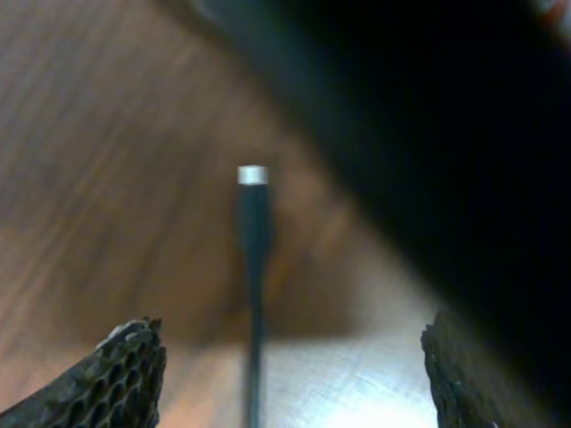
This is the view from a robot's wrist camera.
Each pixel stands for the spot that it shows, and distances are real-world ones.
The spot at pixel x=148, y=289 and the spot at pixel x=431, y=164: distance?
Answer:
0.115 metres
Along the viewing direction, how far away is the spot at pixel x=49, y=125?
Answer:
0.149 metres
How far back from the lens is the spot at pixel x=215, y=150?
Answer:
0.149 metres
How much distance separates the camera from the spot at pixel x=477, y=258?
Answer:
0.140 metres
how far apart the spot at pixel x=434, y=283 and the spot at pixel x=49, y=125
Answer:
0.158 metres
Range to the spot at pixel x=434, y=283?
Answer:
0.141 metres
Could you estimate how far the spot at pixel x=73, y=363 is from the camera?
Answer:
0.140 metres
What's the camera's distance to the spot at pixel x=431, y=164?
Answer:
0.143 metres
